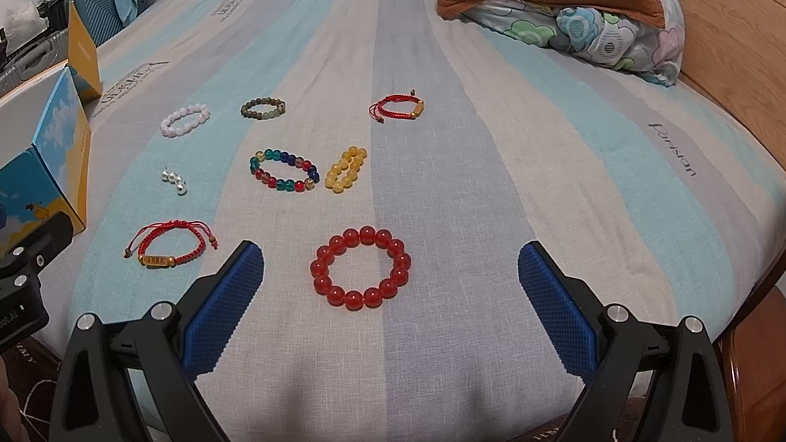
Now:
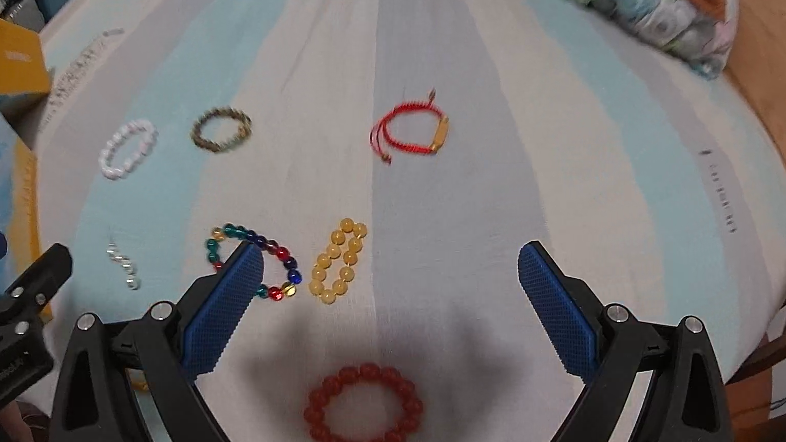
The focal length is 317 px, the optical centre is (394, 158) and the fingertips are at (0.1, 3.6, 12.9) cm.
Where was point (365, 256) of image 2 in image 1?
[365, 168]
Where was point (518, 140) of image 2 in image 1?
[477, 115]
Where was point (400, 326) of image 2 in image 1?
[390, 205]
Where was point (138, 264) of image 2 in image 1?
[187, 180]
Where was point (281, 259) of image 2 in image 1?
[305, 167]
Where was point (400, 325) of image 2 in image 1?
[390, 204]
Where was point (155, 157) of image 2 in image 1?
[208, 125]
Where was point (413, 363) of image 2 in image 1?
[401, 230]
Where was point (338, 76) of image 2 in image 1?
[346, 84]
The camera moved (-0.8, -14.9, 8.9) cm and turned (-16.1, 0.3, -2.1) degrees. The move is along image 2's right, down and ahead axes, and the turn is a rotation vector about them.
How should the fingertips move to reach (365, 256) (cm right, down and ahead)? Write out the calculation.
Match in image 1: (365, 168)
Lens distortion: small
Corrected for the turn = (365, 168) rotated by (16.1, -0.3, 2.1) degrees = (364, 76)
Shift in y = 76 − 256 = -180 px
Pixels from centre = 76 − 158 = -82 px
Depth = (focal length × move down − pixels from centre × move ahead) / shift = (317 × (-14.9) − (-82) × 8.9) / (-180) = (-4723.3 − (-729.8)) / (-180) = -3993.5 / (-180) = 22.2 cm
Right of the camera ≈ -2.1 cm
Down from the camera ≈ 7.2 cm
Offset = (right, down, depth) − fingertips = (-2.1, 7.2, 22.2) − (0.1, 3.6, 12.9) = (-2.2, 3.6, 9.3) cm
Between the fingers? no
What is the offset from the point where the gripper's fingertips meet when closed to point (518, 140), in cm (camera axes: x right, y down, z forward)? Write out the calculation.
Match in image 1: (477, 115)
Lens distortion: small
Corrected for the turn = (477, 115) rotated by (16.1, -0.3, 2.1) degrees = (485, 22)
Shift in y = 22 − 140 = -118 px
Pixels from centre = 22 − 158 = -136 px
Depth = (focal length × move down − pixels from centre × move ahead) / shift = (317 × (-14.9) − (-136) × 8.9) / (-118) = (-4723.3 − (-1210.4)) / (-118) = -3512.9 / (-118) = 29.8 cm
Right of the camera ≈ 12.3 cm
Down from the camera ≈ -1.7 cm
Offset = (right, down, depth) − fingertips = (12.3, -1.7, 29.8) − (0.1, 3.6, 12.9) = (12.2, -5.3, 16.9) cm
Between the fingers? no
